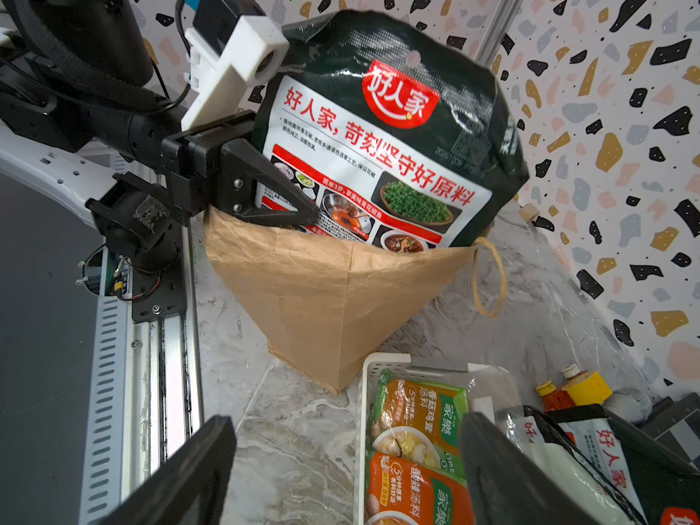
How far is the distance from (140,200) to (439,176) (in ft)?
1.21

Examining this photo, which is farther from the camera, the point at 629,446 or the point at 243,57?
the point at 629,446

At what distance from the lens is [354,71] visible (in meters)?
0.18

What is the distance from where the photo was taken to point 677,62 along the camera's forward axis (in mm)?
437

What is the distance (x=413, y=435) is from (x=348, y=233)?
261 millimetres

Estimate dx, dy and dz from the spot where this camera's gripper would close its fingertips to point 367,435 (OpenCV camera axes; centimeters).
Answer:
(2.2, 15.0, 27.0)

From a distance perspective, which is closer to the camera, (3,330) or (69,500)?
(69,500)

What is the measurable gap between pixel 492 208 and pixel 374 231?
83mm

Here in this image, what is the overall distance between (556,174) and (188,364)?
770 mm

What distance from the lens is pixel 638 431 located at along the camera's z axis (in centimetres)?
24.1

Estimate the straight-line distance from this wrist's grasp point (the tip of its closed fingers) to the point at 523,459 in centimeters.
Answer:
4.8

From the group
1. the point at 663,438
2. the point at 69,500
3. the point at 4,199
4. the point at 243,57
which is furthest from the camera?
the point at 4,199

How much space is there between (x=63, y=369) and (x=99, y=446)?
0.11m

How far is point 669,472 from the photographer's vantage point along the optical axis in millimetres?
221

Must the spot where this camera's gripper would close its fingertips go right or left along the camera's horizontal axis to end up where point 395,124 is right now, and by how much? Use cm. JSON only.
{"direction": "right", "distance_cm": 2.9}

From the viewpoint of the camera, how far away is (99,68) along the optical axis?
0.19 metres

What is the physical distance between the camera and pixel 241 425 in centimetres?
39.2

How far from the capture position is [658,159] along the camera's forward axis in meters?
0.48

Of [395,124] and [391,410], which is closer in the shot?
[395,124]

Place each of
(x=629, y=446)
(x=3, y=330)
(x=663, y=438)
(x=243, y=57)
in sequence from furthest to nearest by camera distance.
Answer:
1. (x=663, y=438)
2. (x=3, y=330)
3. (x=629, y=446)
4. (x=243, y=57)

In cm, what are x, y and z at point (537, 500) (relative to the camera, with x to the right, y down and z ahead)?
(3.8, 4.6, 6.1)

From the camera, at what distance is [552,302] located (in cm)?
57.5

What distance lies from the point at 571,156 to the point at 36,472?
3.114ft

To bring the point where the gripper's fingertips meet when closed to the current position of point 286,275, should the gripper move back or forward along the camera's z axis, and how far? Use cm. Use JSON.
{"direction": "forward", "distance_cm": 12.8}

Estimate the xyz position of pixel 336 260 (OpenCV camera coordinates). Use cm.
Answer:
(-1.0, -0.2, 21.1)

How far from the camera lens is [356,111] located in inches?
7.54

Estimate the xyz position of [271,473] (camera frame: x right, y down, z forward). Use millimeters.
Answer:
(-99, 249, 372)
